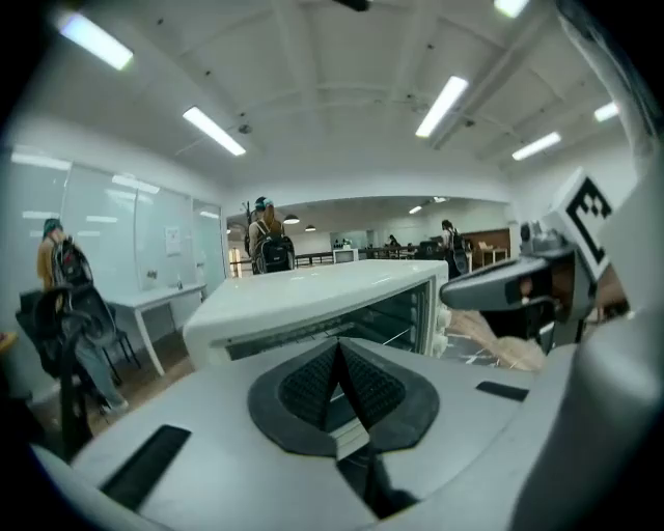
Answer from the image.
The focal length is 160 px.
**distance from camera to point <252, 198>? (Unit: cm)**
329 cm

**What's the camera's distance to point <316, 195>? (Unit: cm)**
327 cm

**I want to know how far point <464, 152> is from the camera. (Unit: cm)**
298 cm

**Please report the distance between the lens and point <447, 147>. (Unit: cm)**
295 cm

